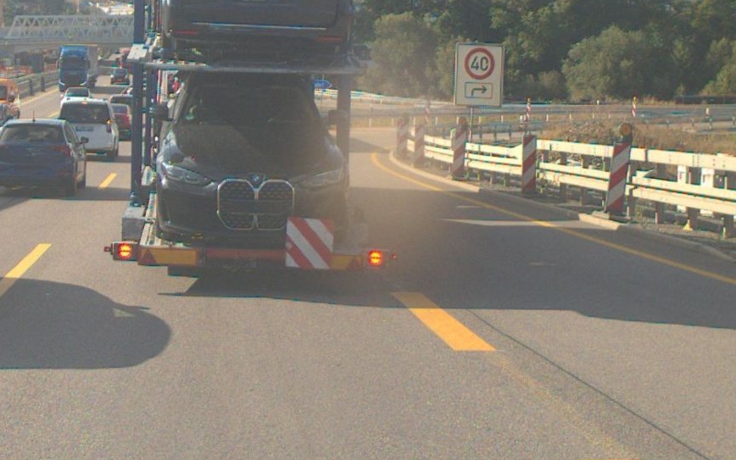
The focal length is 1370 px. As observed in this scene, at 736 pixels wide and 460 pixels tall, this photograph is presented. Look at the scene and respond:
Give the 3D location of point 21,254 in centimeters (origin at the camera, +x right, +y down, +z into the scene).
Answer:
(-395, 28, 1543)

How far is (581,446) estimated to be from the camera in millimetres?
6900

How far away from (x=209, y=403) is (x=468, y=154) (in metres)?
26.4

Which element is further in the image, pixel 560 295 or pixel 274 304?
pixel 560 295

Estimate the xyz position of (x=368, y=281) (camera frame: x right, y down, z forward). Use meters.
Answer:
(0.00, 0.48, 13.46)

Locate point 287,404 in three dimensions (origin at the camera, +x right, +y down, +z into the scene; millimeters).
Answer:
(-447, 924, 7692)

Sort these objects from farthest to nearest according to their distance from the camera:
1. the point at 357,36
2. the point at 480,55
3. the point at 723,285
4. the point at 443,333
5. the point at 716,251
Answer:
the point at 480,55 > the point at 716,251 > the point at 357,36 > the point at 723,285 > the point at 443,333

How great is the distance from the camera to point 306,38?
12.9 m

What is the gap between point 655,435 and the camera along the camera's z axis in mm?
7061

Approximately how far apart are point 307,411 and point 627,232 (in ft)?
44.5

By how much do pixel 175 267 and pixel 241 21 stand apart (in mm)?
2289

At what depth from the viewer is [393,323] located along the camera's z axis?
1093 cm

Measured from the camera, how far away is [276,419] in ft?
23.6

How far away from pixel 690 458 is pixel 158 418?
266 centimetres

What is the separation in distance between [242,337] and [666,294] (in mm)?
5096

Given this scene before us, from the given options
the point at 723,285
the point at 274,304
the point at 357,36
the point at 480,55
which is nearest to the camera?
the point at 274,304

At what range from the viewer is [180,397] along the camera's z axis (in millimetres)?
7841

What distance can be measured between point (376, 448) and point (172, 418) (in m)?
1.18

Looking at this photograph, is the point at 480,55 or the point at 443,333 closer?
the point at 443,333

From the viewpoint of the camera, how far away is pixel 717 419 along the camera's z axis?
762 centimetres

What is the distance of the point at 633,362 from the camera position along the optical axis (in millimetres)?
9428

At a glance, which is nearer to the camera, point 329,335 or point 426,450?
point 426,450

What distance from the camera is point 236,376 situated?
8.45 metres
